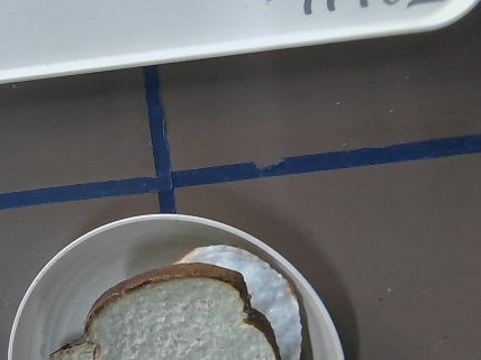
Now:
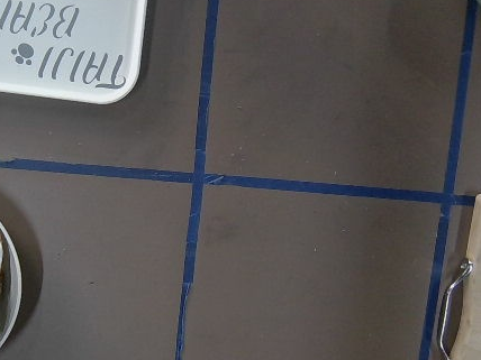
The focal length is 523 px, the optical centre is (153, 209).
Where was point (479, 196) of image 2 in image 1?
out of view
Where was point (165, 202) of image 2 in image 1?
out of view
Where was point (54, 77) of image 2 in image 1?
[332, 8]
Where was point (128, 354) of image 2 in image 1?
out of view
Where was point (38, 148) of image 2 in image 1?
[322, 133]
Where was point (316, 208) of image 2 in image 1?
out of view
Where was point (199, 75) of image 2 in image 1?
out of view
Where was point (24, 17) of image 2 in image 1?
out of view
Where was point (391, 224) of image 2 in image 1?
out of view
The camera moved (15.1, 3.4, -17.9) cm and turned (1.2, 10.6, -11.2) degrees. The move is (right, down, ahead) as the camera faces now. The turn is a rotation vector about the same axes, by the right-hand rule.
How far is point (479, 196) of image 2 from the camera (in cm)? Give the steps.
Same point in image 1: out of view, so can't triangulate
Depth ~ 48.1 cm
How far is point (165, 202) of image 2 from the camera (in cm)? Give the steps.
Same point in image 1: out of view, so can't triangulate
Depth ~ 48.8 cm
